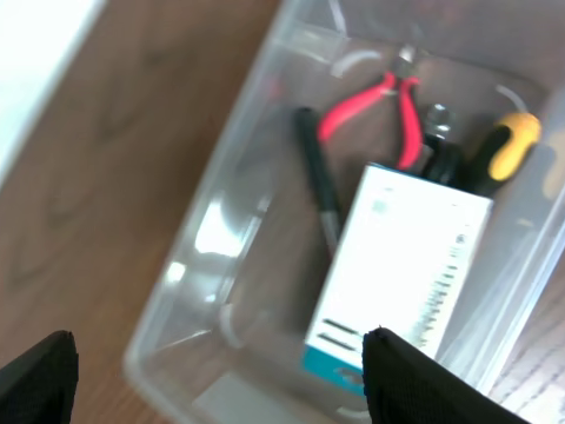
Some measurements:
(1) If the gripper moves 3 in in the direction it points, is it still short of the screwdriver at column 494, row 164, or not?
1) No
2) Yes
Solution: 2
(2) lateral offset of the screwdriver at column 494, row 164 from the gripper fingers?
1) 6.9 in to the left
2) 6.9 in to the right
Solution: 2
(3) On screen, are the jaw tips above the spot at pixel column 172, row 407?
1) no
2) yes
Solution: 2
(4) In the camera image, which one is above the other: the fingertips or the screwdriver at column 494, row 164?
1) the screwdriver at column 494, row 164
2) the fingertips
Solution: 1
